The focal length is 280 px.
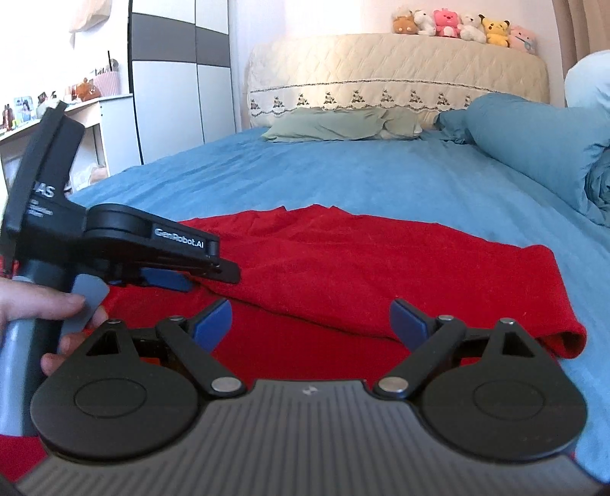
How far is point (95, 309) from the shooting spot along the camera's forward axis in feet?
0.505

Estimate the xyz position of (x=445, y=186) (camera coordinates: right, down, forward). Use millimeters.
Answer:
(229, -96, 432)

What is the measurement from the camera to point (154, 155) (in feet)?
4.044

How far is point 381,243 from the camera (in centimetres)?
26.5

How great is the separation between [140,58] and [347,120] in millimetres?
1067

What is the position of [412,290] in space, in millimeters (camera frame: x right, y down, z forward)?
(76, 34, 197)

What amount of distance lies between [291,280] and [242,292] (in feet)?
0.124

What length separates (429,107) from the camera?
49.65 inches

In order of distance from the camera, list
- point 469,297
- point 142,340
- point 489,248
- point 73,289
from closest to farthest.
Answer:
point 142,340 → point 73,289 → point 469,297 → point 489,248

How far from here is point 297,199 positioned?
41.9 cm

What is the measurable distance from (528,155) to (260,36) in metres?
1.715

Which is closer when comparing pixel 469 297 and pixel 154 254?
pixel 154 254

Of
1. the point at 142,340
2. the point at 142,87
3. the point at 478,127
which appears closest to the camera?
the point at 142,340

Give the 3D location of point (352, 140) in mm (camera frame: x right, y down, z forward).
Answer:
(167, -392, 1030)

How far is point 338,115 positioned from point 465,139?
53.1cm

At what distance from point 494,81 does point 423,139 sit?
29.96 inches

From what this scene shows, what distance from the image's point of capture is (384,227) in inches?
11.58

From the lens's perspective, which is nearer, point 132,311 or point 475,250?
point 132,311

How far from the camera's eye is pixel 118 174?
745 millimetres

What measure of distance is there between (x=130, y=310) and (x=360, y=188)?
1.223 ft

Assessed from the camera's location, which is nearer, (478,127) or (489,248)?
(489,248)

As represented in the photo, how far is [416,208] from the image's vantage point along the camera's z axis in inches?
13.76

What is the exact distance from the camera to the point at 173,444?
3.8 cm
